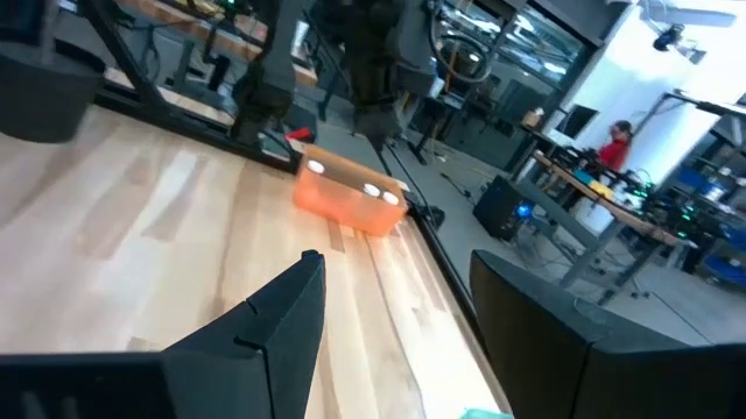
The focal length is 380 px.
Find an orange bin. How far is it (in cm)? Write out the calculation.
Position in the image: (345, 192)
Endpoints: (299, 172), (403, 216)
Span in the image = √((403 − 299)² + (216 − 172)²) = 113 px
Actual span ≈ 18.3 cm
Distance = focal length × actual span ÷ span in the image = 380 × 18.3 ÷ 113 = 61.5 cm
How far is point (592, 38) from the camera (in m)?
4.827
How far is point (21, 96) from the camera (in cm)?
40.4
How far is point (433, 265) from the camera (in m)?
0.646
